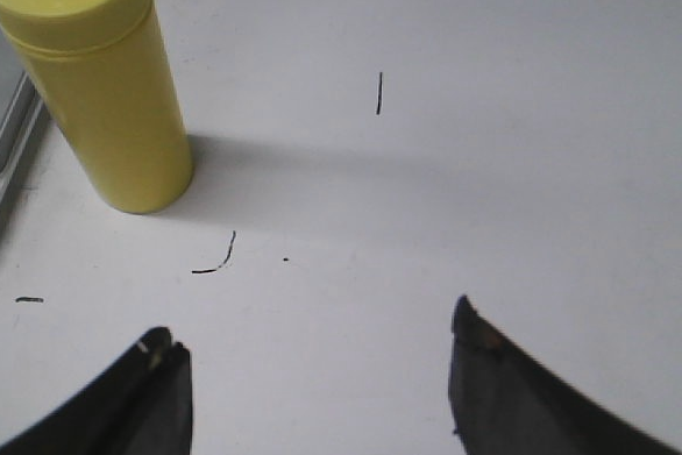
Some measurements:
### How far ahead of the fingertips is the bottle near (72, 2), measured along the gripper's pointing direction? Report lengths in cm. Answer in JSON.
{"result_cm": 13.3}

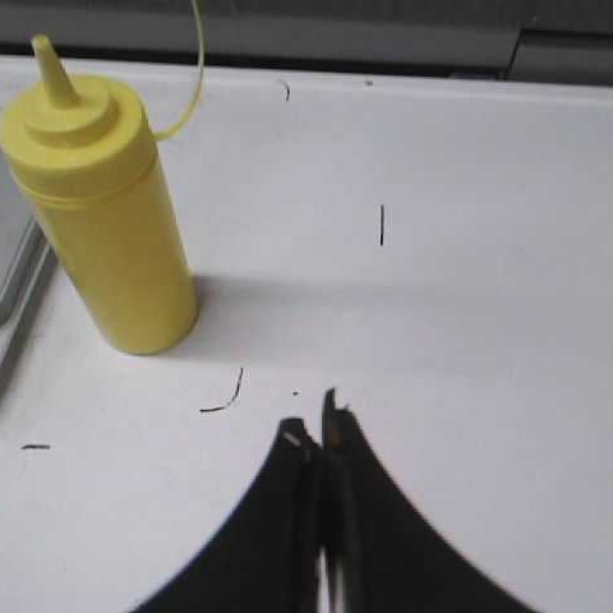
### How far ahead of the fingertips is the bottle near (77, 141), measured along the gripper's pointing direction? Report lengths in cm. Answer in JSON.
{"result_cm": 16.3}

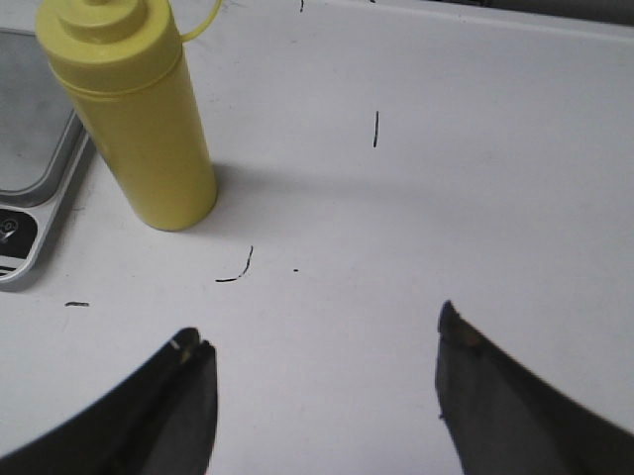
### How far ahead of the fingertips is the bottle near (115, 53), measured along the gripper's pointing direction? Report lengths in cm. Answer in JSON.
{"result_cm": 13.2}

